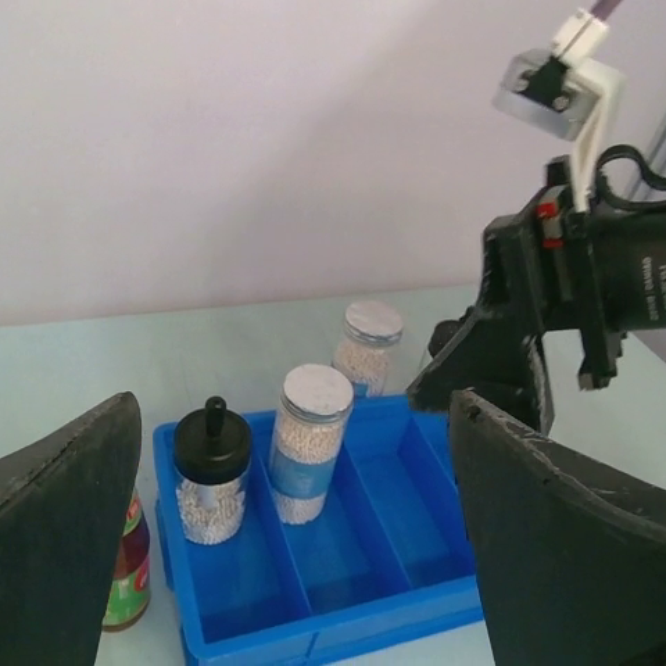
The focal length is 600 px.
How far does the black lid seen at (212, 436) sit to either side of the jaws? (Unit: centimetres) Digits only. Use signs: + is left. 6.6
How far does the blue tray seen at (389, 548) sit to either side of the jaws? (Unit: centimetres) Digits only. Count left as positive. -7.4
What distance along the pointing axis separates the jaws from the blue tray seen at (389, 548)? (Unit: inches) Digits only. 3.6
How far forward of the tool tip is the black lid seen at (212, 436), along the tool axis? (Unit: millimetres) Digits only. 154
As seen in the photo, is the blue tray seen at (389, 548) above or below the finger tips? below
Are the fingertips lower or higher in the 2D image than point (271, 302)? lower
